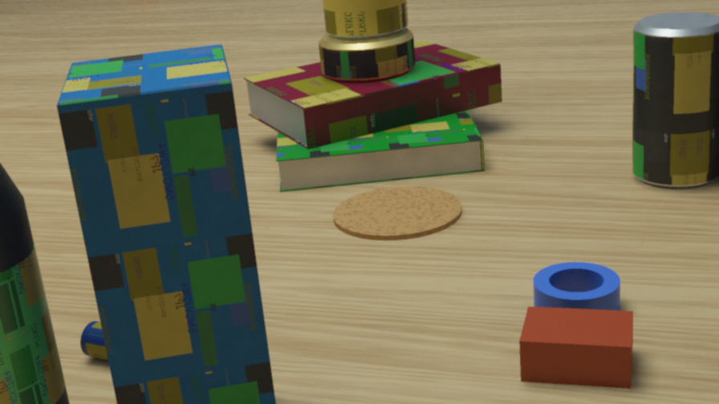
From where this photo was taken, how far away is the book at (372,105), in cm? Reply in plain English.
From the viewpoint of this photo, the book at (372,105) is 88cm away.
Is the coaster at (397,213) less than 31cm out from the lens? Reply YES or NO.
NO
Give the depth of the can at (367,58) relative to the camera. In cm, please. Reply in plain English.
The distance from the camera to the can at (367,58) is 89cm.
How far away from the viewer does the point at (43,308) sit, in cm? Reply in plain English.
The camera sees the point at (43,308) at a depth of 49cm.
